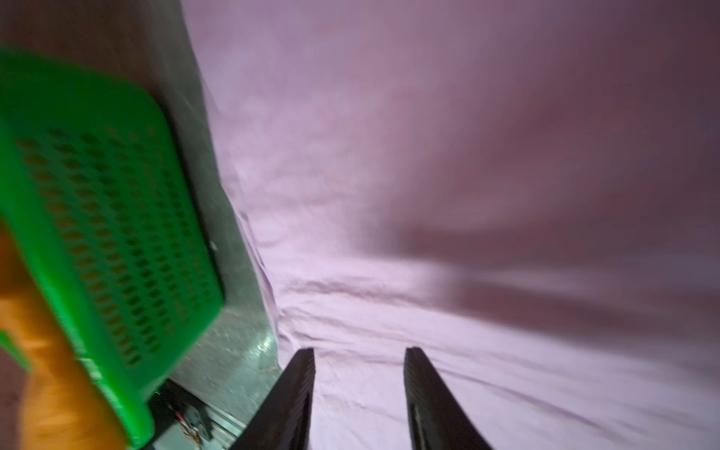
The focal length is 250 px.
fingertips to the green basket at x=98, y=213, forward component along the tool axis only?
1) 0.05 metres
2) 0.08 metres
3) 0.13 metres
2
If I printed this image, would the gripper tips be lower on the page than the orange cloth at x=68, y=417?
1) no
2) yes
1
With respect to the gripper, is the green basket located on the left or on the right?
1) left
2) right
1
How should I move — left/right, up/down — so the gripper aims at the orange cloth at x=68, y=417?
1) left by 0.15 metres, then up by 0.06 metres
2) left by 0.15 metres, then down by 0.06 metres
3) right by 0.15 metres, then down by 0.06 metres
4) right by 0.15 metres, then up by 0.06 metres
2
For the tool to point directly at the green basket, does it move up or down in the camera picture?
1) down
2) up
2
